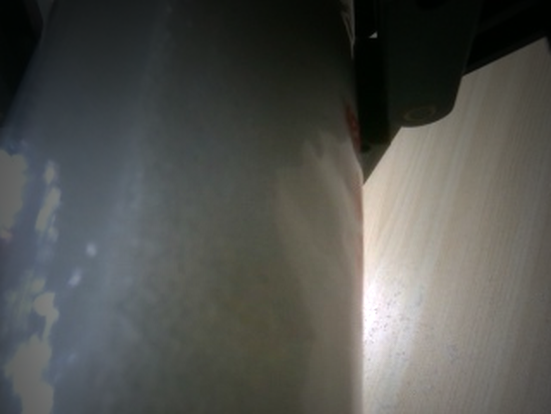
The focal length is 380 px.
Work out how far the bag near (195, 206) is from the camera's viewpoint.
5.2 cm
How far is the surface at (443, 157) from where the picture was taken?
24.8 cm
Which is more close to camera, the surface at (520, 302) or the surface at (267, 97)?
The surface at (267, 97)
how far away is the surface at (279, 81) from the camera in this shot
6.1 cm
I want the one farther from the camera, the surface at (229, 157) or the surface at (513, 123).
The surface at (513, 123)
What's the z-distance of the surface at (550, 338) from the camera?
14.8 cm
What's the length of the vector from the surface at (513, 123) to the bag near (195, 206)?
21.3 cm
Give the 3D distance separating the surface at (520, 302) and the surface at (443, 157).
11.2 cm
